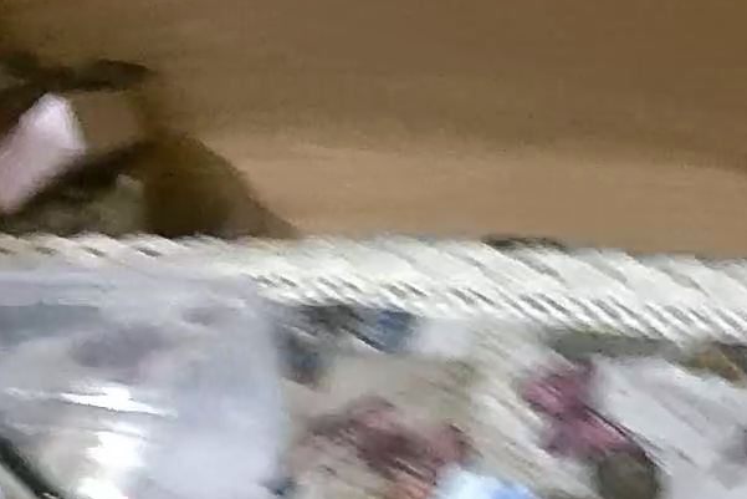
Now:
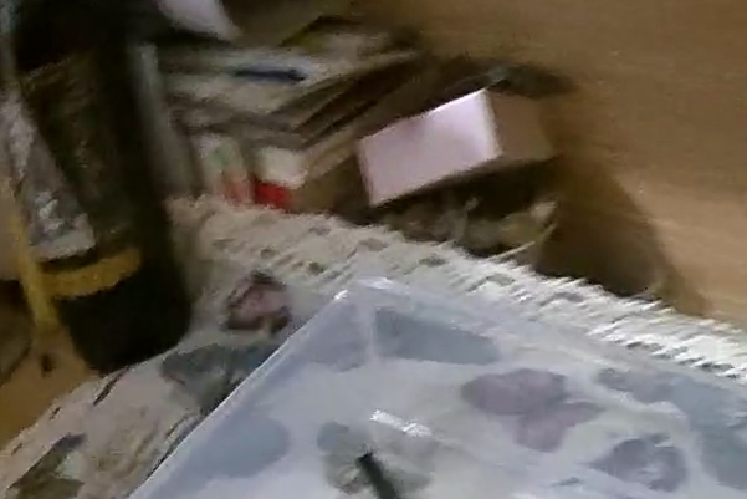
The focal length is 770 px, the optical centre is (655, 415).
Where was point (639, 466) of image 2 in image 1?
[207, 382]
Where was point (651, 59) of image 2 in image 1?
[207, 26]
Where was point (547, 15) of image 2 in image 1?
[122, 12]
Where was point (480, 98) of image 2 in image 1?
[62, 102]
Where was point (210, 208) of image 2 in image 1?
out of view
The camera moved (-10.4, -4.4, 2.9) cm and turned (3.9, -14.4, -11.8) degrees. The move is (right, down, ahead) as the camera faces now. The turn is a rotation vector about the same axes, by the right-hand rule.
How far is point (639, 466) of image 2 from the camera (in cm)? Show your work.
In image 1: (207, 382)
Lens distortion: too large to triangulate
Depth by eye ≈ 30.1 cm
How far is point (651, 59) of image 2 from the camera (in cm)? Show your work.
In image 1: (207, 26)
Lens distortion: too large to triangulate
Depth by eye ≈ 34.7 cm
